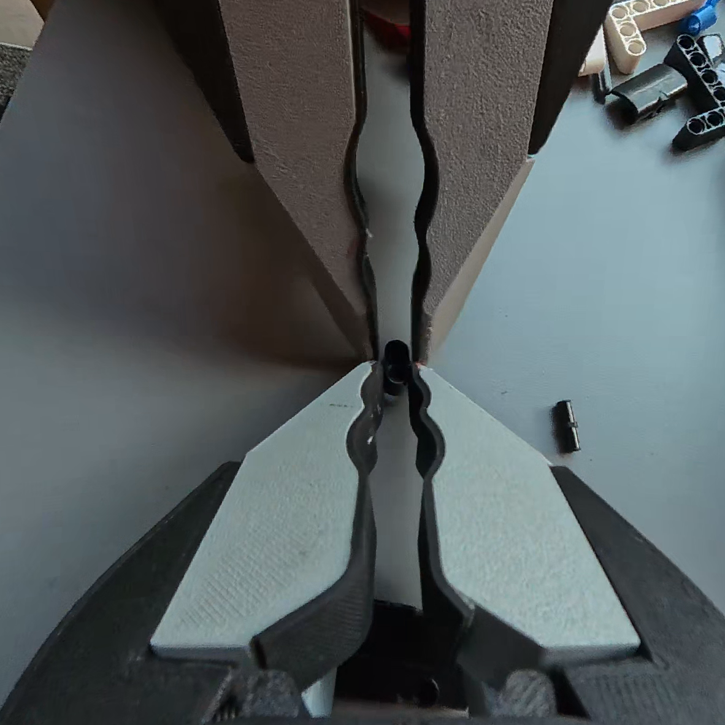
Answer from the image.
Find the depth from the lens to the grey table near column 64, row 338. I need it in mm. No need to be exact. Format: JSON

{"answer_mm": 161}

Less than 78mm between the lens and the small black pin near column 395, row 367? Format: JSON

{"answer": false}

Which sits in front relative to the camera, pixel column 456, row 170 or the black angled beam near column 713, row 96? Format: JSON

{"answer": "pixel column 456, row 170"}

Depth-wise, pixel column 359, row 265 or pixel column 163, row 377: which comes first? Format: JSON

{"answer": "pixel column 359, row 265"}

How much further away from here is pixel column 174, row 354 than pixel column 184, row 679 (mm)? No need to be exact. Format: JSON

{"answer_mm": 102}

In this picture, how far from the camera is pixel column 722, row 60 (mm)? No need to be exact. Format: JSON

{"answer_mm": 191}

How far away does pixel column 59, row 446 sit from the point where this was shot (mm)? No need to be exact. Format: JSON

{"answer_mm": 150}

